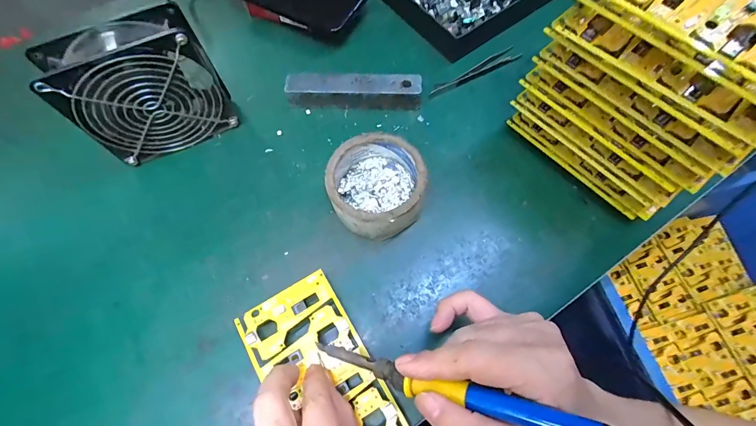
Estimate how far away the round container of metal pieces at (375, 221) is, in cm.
33.4
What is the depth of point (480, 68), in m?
0.40
